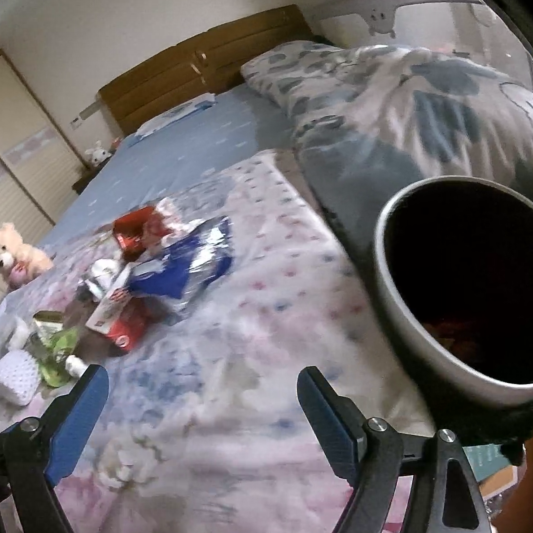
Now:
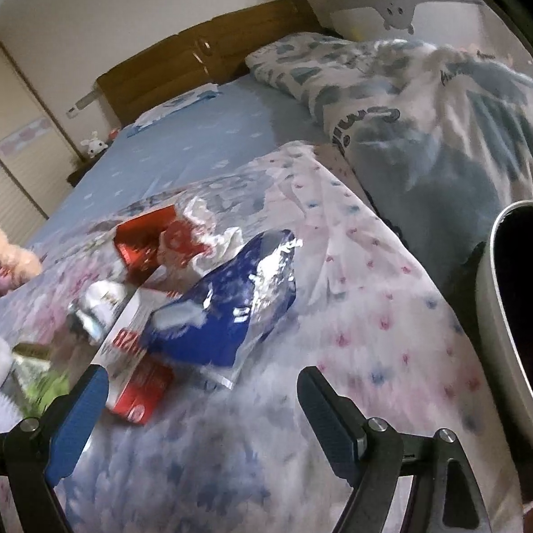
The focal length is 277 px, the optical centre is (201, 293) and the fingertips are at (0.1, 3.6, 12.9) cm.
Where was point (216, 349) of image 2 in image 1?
[170, 286]
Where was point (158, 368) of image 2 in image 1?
[138, 311]
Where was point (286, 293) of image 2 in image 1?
[222, 255]
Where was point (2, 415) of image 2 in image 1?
[21, 366]
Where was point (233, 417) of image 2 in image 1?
[184, 338]
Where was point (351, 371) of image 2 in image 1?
[262, 304]
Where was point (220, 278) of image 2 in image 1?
[175, 245]
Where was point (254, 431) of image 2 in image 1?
[197, 345]
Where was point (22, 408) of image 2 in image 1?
[39, 359]
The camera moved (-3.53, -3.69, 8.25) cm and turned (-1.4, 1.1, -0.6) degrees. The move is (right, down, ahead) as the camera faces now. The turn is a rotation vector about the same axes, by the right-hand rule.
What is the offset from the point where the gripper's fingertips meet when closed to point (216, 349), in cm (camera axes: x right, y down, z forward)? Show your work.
Same point in image 1: (170, 286)
Lens distortion: small
With the camera's turn undone = (170, 286) rotated by (1.4, -1.1, 0.6) degrees = (165, 279)
Parallax in y = 279 - 349 = -70 px
Pixels from centre = 279 - 293 = -14 px
Depth = (focal length * move down - pixels from centre * move ahead) / parallax = (277 * (-3.69) - (-14) * 8.25) / (-70) = (-1022.13 - (-115.5)) / (-70) = -906.63 / (-70) = 13.0 cm
Right of the camera = (x - centre x) * depth / focal length = (216 - 201) * 13.0 / 277 = 0.7 cm
Down from the camera = (y - centre y) * depth / focal length = (349 - 293) * 13.0 / 277 = 2.6 cm
From the fingertips = (right, down, depth) - fingertips = (0.7, 2.6, 13.0) - (0.1, 3.6, 12.9) = (0.6, -1.0, 0.1) cm
Would the fingertips close on that exact spot? yes
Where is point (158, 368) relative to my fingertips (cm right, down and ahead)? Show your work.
Same point in image 1: (138, 311)
Lens distortion: small
With the camera's turn undone = (138, 311) rotated by (1.4, -1.1, 0.6) degrees = (132, 304)
Parallax in y = 304 - 368 = -64 px
Pixels from centre = 304 - 293 = 11 px
Depth = (focal length * move down - pixels from centre * move ahead) / parallax = (277 * (-3.69) - 11 * 8.25) / (-64) = (-1022.13 - 90.75) / (-64) = -1112.88 / (-64) = 17.4 cm
Right of the camera: about -2.8 cm
Down from the camera: about 4.9 cm
From the fingertips = (right, down, depth) - fingertips = (-2.8, 4.9, 17.4) - (0.1, 3.6, 12.9) = (-2.9, 1.3, 4.5) cm
Would the fingertips close on that exact spot? no
